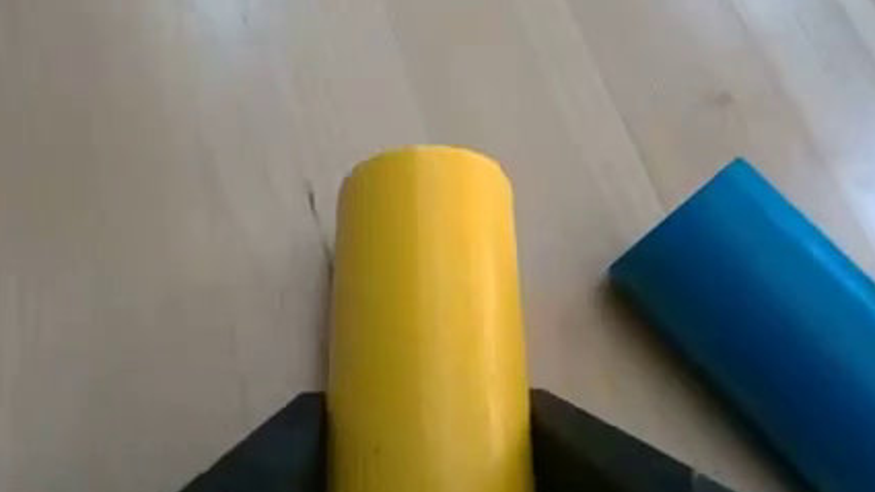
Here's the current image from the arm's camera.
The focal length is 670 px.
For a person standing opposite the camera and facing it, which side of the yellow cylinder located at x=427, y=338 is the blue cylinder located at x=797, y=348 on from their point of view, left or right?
left
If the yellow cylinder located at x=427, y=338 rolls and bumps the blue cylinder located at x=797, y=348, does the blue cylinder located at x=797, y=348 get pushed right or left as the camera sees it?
right
